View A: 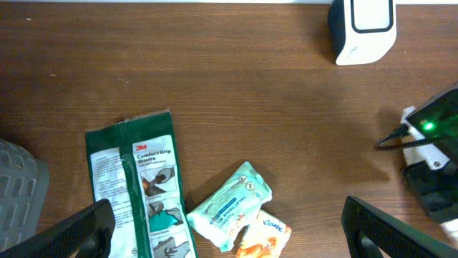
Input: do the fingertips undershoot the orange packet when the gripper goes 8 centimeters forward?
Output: Yes.
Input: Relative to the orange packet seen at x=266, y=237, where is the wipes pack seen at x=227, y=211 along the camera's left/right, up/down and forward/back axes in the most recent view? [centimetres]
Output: 5.4 centimeters left, 4.0 centimeters up, 0.6 centimeters back.
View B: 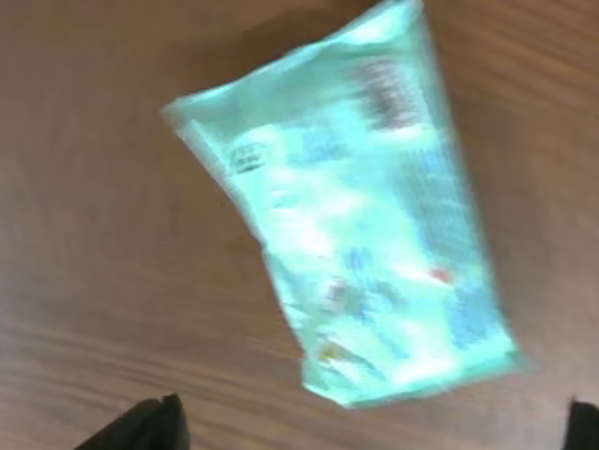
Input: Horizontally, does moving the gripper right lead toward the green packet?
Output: No.
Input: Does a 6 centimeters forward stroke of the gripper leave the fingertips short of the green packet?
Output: Yes.
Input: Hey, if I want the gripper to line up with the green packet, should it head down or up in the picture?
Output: Up.
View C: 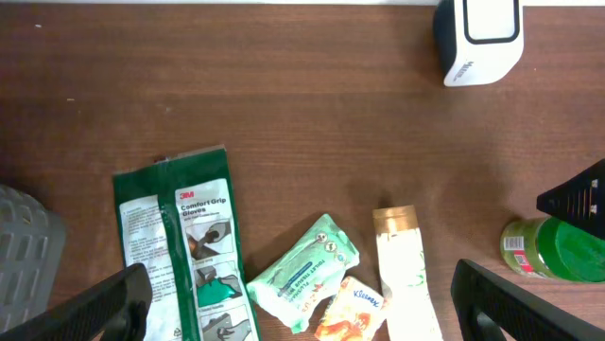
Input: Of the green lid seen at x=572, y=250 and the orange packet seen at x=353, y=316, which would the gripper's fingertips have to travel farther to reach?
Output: The green lid.
